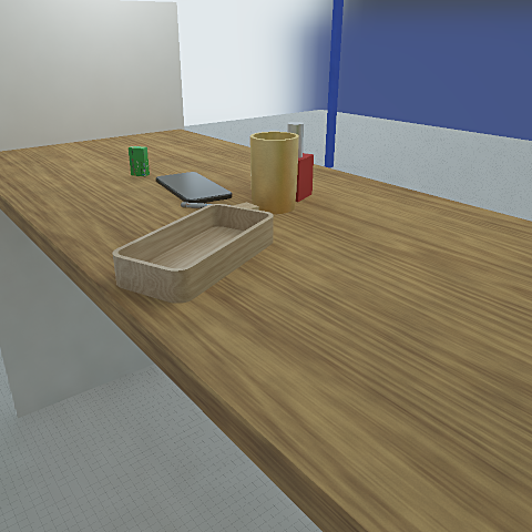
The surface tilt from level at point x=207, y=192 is 2°.
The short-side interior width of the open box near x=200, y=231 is 8 cm.
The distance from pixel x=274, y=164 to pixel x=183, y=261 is 21 cm.
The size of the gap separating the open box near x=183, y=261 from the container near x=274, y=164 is 8 cm.
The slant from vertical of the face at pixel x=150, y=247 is 0°.
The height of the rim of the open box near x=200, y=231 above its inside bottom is 3 cm.
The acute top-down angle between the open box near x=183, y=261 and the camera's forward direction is 28°.
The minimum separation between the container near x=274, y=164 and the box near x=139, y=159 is 25 cm.
